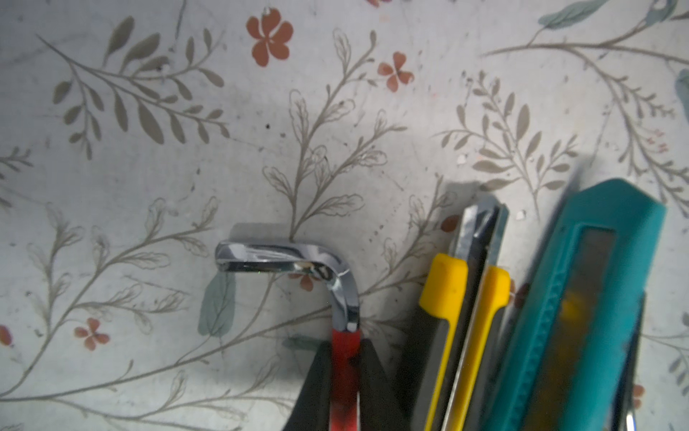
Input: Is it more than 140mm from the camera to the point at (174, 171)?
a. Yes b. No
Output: b. No
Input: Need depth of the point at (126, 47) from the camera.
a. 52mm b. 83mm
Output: b. 83mm
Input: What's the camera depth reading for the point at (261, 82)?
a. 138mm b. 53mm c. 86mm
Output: c. 86mm
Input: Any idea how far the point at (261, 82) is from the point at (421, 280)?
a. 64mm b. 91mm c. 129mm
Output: b. 91mm
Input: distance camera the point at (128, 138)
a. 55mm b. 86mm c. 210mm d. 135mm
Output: b. 86mm
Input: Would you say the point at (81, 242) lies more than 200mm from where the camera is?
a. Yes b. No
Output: b. No
